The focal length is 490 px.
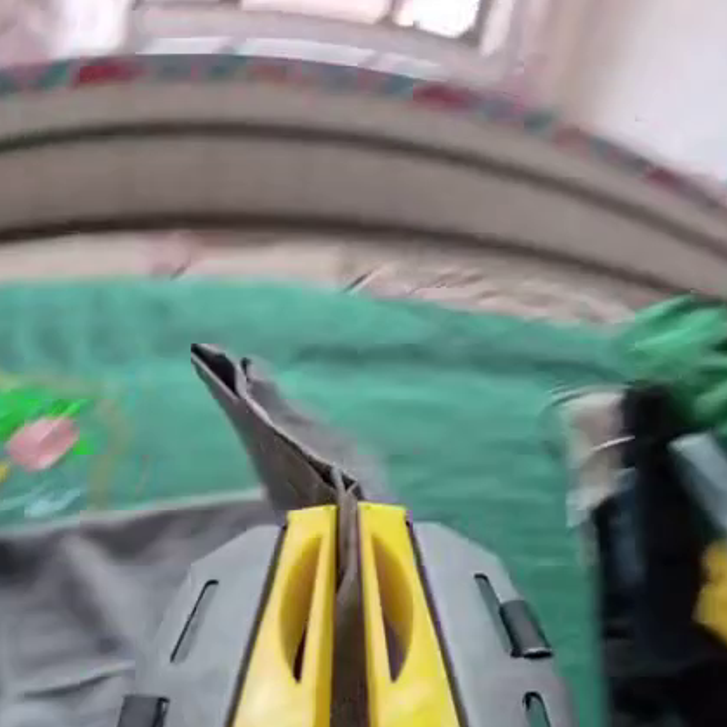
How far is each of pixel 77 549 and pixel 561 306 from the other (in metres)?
1.16

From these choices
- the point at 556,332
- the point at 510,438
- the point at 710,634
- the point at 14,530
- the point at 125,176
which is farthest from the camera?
the point at 125,176

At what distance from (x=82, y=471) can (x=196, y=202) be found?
143.8 centimetres

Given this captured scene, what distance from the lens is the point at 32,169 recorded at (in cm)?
149.2

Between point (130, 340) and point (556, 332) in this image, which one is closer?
point (130, 340)

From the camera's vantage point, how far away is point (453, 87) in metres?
1.71

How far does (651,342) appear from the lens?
43.5cm

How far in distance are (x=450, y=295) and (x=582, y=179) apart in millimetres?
1342

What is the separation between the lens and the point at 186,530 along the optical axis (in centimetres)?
43.3

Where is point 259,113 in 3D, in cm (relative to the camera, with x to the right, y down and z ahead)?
(-34.2, -86.9, 162.1)

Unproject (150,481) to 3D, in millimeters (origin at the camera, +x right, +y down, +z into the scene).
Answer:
(-229, 114, 485)

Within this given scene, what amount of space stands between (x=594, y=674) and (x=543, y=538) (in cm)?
16.9

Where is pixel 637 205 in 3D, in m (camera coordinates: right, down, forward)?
(1.238, -0.807, 2.109)

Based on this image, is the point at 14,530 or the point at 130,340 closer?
the point at 14,530

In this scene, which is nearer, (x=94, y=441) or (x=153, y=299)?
(x=94, y=441)

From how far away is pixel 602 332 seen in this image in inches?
41.80

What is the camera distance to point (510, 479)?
0.59 meters

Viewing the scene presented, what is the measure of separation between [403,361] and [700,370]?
18.65 inches

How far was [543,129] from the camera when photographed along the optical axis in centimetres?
184.9

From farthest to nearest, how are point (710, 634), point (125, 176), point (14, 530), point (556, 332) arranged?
point (125, 176), point (556, 332), point (14, 530), point (710, 634)

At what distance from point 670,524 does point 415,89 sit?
173.4 centimetres

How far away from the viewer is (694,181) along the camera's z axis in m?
2.10

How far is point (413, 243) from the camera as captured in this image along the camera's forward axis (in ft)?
6.51
